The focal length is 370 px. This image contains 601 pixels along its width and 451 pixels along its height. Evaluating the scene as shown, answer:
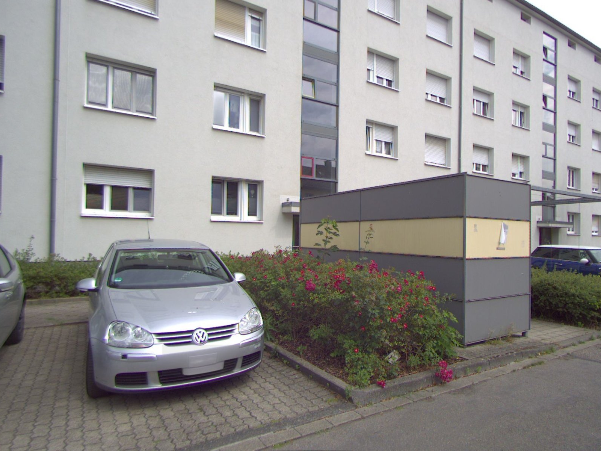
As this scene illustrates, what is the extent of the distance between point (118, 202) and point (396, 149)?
10700 millimetres

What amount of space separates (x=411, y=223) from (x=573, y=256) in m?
10.1

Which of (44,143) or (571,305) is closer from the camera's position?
(571,305)

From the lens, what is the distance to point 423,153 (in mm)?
16742

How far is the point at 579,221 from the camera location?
2358 centimetres

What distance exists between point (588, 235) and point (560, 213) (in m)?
4.12

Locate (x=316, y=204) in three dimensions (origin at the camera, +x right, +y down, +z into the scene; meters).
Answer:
(0.36, -0.44, 8.18)

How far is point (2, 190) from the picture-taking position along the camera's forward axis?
9147 millimetres

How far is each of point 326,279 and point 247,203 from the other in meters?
8.07

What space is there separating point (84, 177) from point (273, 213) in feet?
18.1

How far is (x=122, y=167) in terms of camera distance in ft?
35.0

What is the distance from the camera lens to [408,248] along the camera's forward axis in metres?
5.68

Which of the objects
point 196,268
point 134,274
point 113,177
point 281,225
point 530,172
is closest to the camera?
point 196,268

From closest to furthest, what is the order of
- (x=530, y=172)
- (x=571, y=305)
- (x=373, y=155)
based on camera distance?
1. (x=571, y=305)
2. (x=373, y=155)
3. (x=530, y=172)

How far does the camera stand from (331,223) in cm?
641

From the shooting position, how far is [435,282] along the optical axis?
5201mm

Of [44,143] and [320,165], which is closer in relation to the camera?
[44,143]

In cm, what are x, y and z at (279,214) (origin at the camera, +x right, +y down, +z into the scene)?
(-71, -36, 1278)

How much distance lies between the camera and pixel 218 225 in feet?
38.5

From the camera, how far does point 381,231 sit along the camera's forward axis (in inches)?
245

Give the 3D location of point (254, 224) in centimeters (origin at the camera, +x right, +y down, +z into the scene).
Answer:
(-151, -4, 1232)

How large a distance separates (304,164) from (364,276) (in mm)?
12136

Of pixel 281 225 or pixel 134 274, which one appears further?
pixel 281 225
